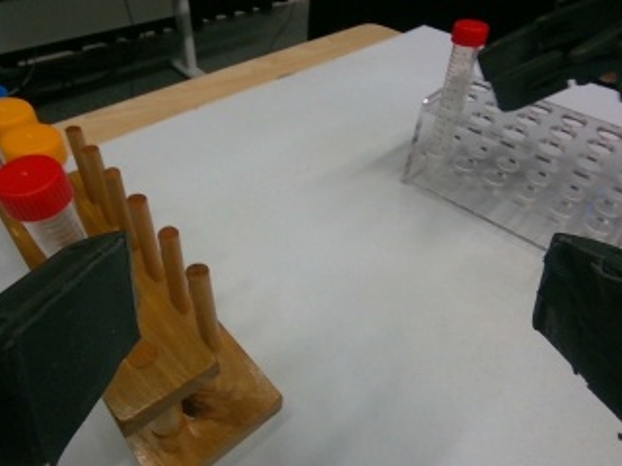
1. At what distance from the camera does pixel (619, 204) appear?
26.2cm
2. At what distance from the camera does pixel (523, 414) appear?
22.1cm
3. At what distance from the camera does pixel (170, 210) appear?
31.4cm
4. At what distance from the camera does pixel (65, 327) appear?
6.3cm
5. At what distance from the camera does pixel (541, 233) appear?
30.6cm
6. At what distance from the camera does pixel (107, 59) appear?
188.2cm
